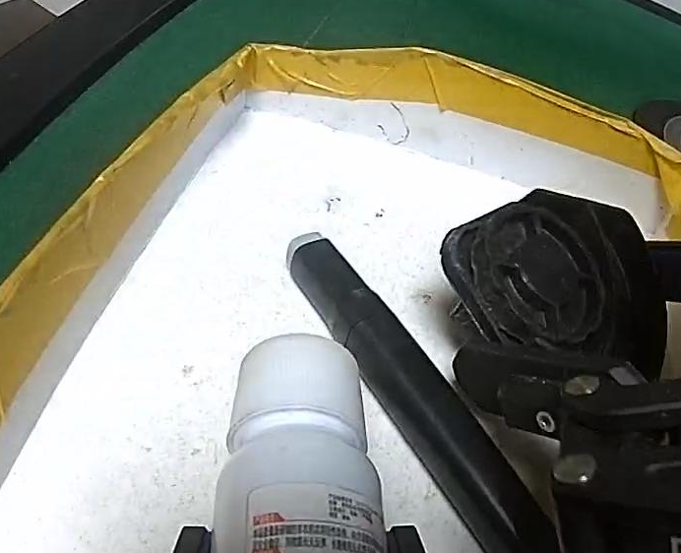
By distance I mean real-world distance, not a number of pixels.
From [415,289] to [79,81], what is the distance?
0.581 feet

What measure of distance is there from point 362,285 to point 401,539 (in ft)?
0.25

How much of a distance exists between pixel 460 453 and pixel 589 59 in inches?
13.73

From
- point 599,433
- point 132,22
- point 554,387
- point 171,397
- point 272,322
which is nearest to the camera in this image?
point 599,433

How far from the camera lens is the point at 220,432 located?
13.4cm

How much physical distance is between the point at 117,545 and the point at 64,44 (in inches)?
9.94

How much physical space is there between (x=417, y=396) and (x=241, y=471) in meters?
0.05

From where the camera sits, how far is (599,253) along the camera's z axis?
0.14 metres

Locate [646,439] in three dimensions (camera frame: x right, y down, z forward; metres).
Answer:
(0.048, 0.023, 0.084)

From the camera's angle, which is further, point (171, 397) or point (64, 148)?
point (64, 148)

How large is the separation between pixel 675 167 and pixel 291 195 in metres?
0.14

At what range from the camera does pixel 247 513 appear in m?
0.09

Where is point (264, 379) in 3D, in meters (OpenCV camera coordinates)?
(-0.015, 0.020, 0.119)

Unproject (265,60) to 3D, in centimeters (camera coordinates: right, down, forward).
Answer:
(-2.6, -8.1, 21.4)

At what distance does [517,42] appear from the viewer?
0.37 m

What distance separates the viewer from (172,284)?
0.16 m

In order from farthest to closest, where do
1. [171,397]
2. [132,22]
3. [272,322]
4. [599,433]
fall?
[132,22] → [272,322] → [171,397] → [599,433]

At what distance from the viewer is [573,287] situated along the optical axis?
0.473 feet

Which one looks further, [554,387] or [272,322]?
[272,322]

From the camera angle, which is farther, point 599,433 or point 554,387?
point 554,387

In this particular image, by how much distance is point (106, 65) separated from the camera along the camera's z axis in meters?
0.26

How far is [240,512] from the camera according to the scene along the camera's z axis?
0.09m

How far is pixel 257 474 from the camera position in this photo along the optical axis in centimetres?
9.8
